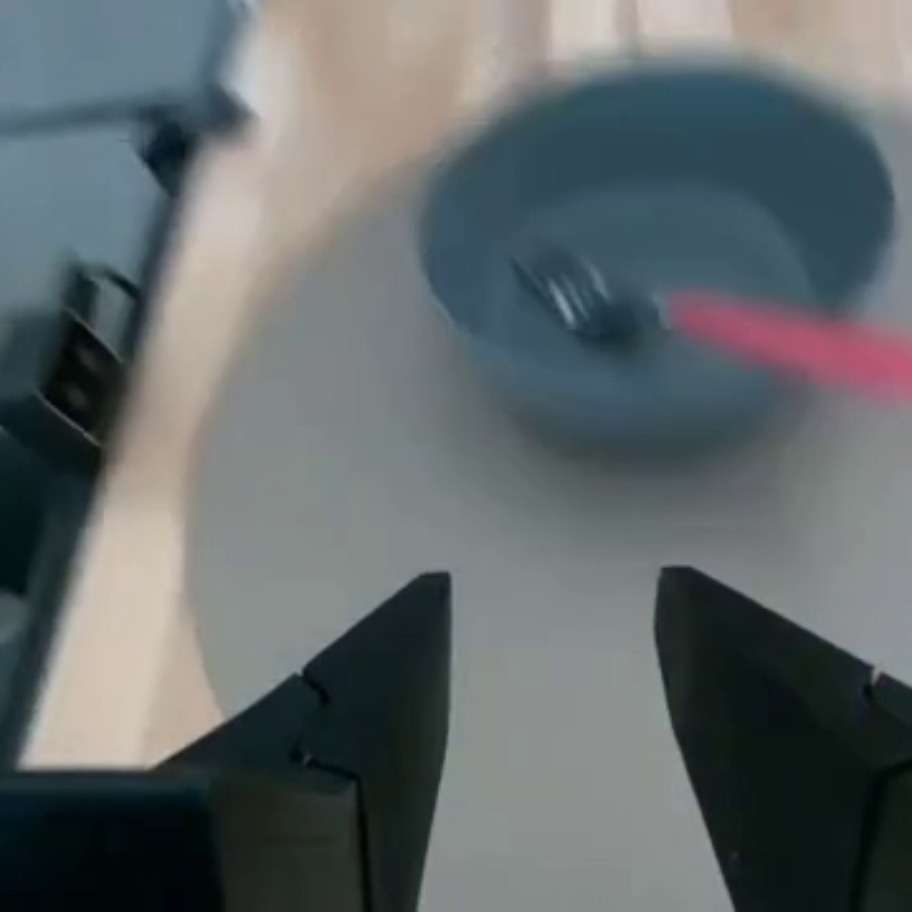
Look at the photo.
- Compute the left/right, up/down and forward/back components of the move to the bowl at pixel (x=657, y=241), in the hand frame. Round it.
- Right 7cm / up 2cm / forward 27cm
